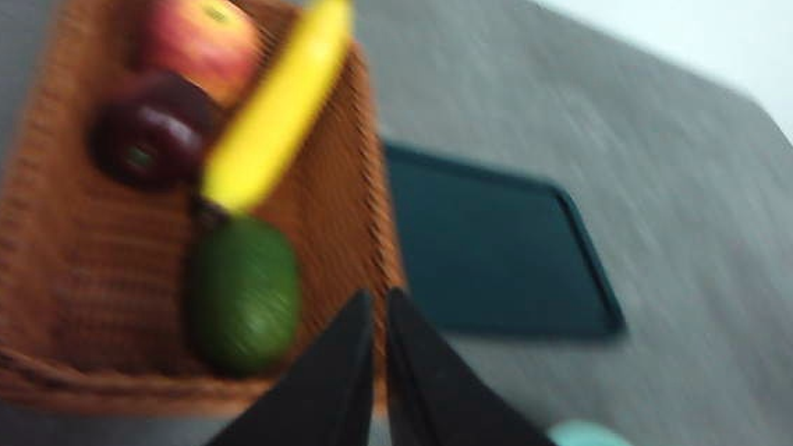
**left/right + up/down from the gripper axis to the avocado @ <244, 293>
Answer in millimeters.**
65mm left, 95mm down

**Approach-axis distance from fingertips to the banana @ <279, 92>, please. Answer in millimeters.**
about 278mm

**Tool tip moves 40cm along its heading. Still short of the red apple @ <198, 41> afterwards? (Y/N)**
N

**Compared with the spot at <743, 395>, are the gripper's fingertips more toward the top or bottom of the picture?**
top

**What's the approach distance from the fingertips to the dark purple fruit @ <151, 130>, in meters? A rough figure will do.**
about 0.20m

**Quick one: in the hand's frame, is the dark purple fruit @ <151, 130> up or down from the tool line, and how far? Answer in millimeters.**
31mm down

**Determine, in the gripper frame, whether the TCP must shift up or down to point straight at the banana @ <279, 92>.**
down

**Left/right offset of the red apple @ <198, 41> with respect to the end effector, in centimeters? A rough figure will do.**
10cm left

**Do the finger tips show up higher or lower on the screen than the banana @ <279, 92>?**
lower

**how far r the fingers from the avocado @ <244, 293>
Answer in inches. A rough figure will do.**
about 8in

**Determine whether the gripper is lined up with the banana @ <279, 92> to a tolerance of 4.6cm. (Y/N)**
N

